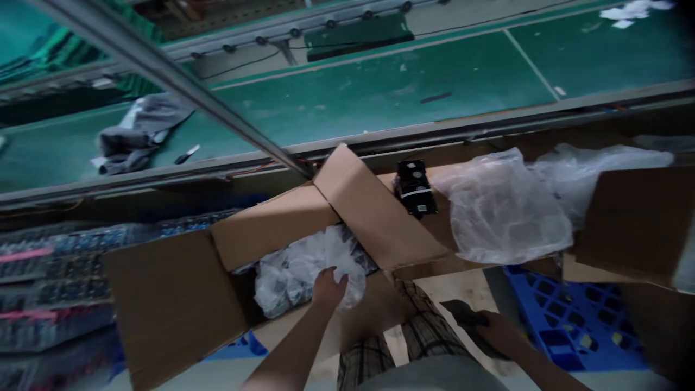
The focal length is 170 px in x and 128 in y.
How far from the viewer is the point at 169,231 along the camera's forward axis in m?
0.941

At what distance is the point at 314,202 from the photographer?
62.5 centimetres

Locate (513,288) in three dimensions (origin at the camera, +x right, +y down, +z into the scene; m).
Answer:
(0.869, 0.671, 0.940)

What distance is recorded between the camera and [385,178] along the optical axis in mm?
679

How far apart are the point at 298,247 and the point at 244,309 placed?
1.063 feet

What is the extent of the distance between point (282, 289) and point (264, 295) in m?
0.055

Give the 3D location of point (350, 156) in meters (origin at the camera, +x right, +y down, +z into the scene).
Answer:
(-0.012, -0.154, 0.512)

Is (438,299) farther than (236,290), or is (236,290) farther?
(438,299)

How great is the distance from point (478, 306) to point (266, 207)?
123.5cm

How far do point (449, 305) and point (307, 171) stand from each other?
2.539 feet

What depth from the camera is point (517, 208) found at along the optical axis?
557 millimetres

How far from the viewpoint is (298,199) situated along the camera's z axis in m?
0.634

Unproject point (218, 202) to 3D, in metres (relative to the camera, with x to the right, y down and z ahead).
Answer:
(-1.056, 0.070, 1.332)

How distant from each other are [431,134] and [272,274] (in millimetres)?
834

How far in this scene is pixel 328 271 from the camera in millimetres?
433

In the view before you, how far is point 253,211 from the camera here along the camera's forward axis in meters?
0.628

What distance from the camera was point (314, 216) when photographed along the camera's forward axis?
2.021 ft

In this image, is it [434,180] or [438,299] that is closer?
[434,180]

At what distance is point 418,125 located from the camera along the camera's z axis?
0.508 m

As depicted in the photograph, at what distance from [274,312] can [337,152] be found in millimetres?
713
